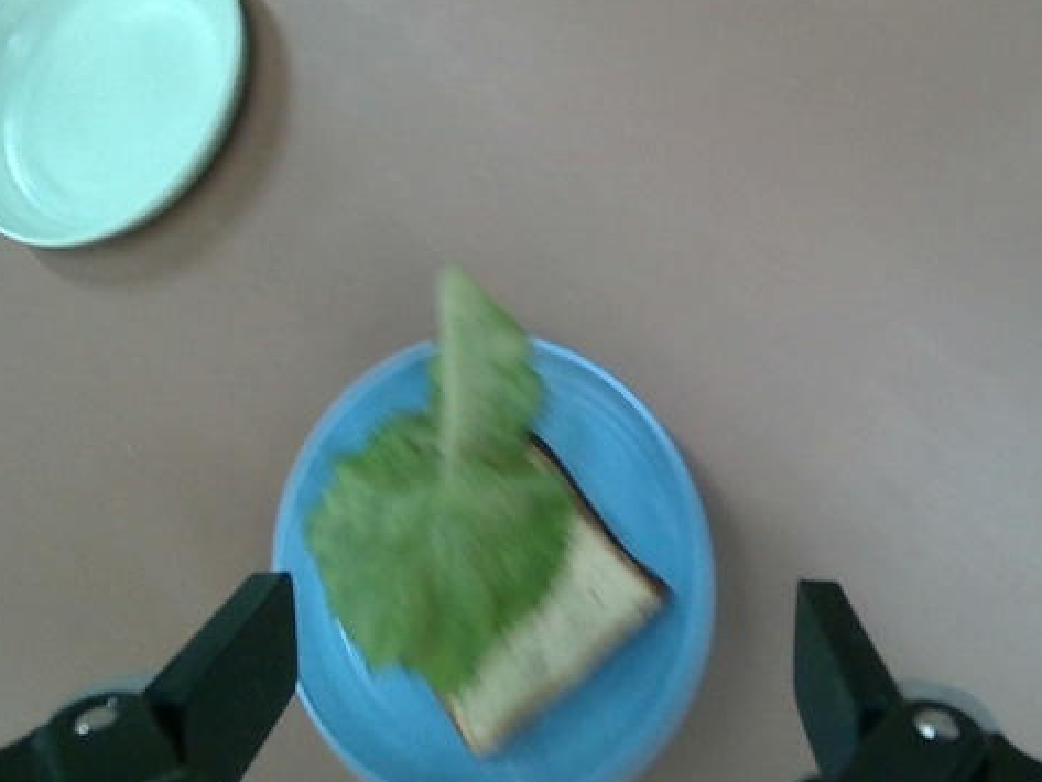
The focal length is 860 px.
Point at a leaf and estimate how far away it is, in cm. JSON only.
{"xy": [439, 529], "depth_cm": 35.4}
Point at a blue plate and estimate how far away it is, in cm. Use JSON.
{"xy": [386, 725], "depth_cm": 36.5}
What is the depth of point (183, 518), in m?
0.429
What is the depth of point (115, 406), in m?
0.453
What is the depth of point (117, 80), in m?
0.490
